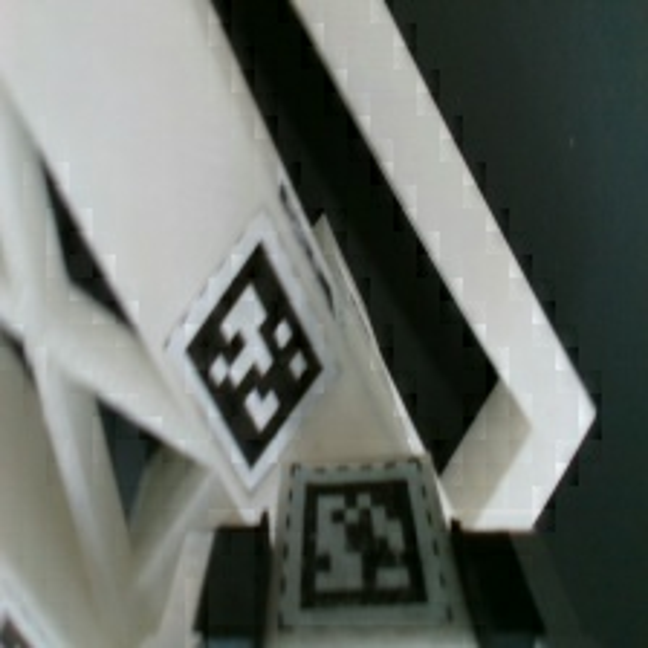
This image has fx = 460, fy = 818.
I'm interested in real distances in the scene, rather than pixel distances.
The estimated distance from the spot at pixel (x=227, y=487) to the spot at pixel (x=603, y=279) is 18.4 cm.
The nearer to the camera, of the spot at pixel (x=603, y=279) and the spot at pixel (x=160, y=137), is the spot at pixel (x=160, y=137).
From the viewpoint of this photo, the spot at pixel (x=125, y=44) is 7.6 cm away.
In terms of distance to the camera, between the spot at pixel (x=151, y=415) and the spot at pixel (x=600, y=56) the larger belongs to the spot at pixel (x=600, y=56).
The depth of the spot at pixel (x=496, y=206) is 19.3 cm.
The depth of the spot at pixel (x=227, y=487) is 9.1 cm.
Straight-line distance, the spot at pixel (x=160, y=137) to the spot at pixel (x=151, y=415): 3.4 cm.
